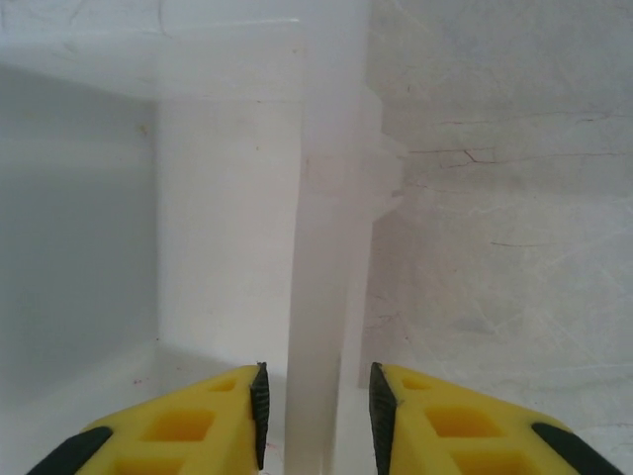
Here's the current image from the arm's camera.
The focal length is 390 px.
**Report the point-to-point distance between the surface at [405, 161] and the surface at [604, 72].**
64 millimetres

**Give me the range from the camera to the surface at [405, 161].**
140 millimetres

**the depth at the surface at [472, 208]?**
135 millimetres

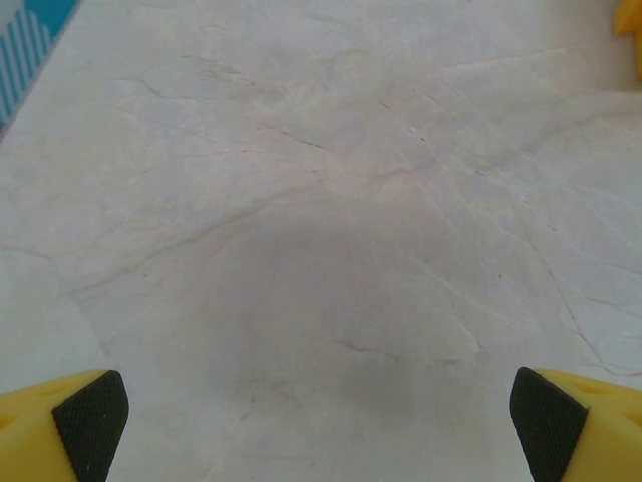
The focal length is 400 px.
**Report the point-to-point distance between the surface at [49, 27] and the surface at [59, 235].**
226 millimetres

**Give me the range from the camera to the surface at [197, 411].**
167 millimetres

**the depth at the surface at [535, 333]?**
158 millimetres

